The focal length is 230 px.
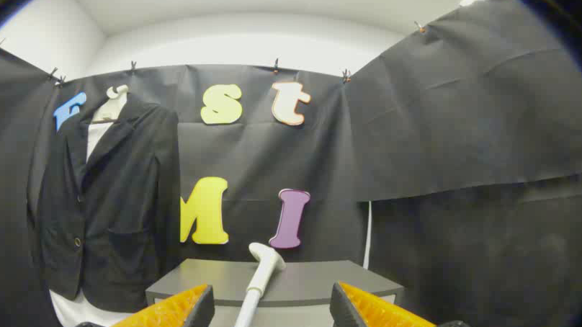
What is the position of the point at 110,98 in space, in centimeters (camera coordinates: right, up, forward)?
(-52.8, 25.5, 51.1)

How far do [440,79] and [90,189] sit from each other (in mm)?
1055

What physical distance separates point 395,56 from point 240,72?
0.760 metres

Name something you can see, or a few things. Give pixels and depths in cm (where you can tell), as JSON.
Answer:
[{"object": "grey cabinet", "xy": [313, 283], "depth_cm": 47.3}, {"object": "dark jacket", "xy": [112, 207], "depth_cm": 40.8}, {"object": "white garment", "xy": [77, 308]}, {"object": "hanger", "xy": [114, 96]}]

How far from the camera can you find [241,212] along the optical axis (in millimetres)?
959

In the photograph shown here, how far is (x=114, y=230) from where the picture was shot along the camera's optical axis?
38.6 cm

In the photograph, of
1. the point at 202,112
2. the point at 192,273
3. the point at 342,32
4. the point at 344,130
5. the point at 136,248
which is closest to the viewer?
the point at 136,248

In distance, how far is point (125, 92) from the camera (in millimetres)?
546

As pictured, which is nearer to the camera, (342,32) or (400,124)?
(400,124)

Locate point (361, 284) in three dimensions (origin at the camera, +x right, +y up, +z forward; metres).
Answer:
(0.171, -0.313, 0.447)

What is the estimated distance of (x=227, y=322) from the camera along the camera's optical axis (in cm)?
31.7

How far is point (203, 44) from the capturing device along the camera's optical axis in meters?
1.301

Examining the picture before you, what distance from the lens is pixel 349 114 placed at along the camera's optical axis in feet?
3.812

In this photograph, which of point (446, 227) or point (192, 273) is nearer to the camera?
point (192, 273)

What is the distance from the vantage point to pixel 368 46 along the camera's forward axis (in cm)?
153.1

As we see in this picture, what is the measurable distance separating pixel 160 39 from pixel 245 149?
129.4 cm

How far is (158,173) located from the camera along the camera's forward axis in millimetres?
482

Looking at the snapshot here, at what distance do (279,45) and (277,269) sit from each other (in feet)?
4.932
